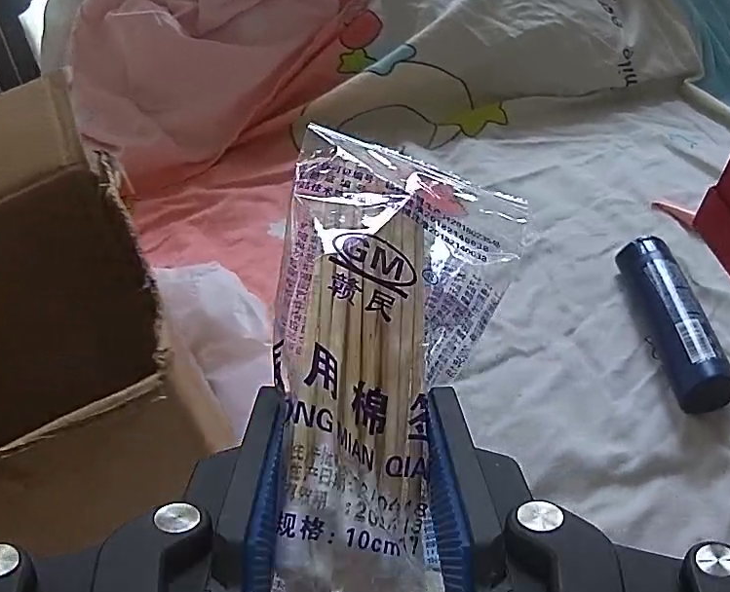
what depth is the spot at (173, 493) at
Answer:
I'd say 20.4 cm.
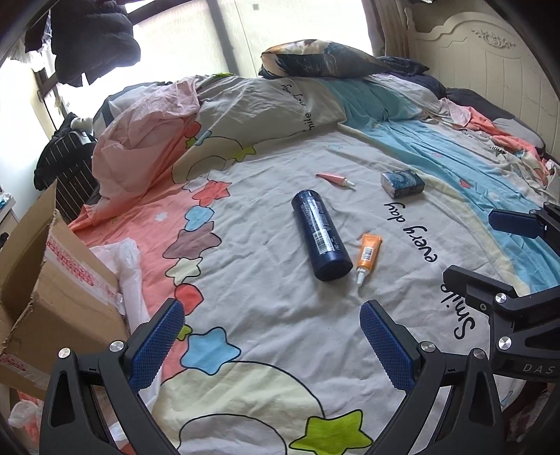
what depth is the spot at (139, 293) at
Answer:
I'd say 23.4 cm.
